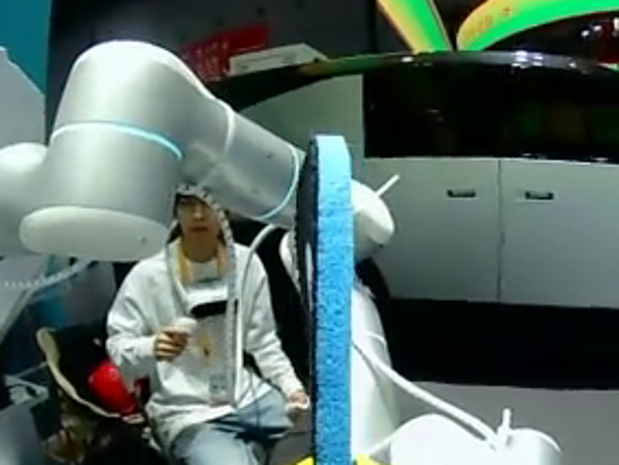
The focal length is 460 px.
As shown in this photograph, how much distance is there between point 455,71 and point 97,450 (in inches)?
107.06

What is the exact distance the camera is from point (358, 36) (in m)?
5.668

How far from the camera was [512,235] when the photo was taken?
2.339 metres

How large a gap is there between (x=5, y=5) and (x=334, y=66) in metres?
1.931

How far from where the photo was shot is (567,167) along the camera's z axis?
2.177 metres

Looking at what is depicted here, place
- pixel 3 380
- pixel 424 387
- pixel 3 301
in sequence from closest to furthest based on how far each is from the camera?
pixel 3 301
pixel 424 387
pixel 3 380

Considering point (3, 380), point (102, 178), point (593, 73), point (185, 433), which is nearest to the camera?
point (102, 178)

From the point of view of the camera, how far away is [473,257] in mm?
2443

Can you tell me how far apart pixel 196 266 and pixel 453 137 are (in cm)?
179.9

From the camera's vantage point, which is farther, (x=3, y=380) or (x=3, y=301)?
(x=3, y=380)

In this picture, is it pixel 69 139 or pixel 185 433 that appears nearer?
pixel 69 139

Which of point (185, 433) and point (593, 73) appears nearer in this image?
point (185, 433)

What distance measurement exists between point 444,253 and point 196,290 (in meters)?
1.623

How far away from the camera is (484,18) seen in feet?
17.467

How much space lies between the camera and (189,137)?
39.9 cm

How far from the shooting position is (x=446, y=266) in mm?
2505

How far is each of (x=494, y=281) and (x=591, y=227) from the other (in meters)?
0.628

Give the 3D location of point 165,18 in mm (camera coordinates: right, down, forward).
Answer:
(-2072, -3120, 6000)

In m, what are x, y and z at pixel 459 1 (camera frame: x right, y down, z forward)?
(1.913, -3.136, 5.424)

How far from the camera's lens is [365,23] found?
18.347 ft

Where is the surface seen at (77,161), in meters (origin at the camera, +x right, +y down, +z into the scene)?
(-0.187, -0.062, 0.343)

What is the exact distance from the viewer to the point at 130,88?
35.3 cm

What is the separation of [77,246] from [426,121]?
2454 millimetres
